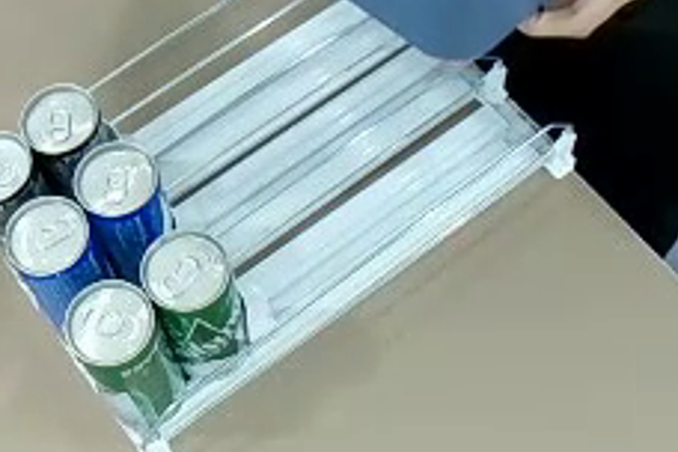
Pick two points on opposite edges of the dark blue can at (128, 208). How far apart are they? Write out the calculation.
Actual size ~ 4.7 cm
Endpoints: (91, 224), (163, 194)
Apparent size = sqrt((163 - 91)**2 + (224 - 194)**2) = 78 px
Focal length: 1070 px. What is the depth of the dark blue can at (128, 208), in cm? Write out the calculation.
Depth = focal length * actual size / apparent size = 1070 * 4.7 / 78 = 64.5 cm
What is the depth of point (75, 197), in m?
0.629
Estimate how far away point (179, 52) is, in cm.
84.3
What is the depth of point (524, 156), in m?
0.794
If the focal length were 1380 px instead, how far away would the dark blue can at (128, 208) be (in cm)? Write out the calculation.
Depth = focal length * actual size / apparent size = 1380 * 4.7 / 78 = 83.2 cm
